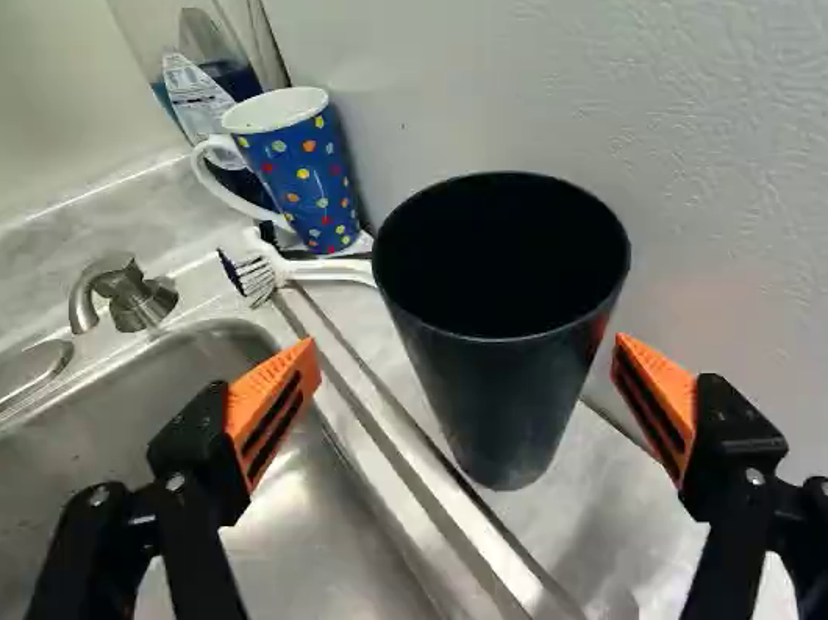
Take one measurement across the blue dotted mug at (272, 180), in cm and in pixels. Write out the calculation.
True size ≈ 12.5 cm
Endpoints: (215, 196), (345, 160)
Size in pixels = √((345 - 215)² + (196 - 160)²) = 135 px
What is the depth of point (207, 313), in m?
0.35
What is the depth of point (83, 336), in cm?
33.5
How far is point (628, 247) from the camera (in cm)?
12.2
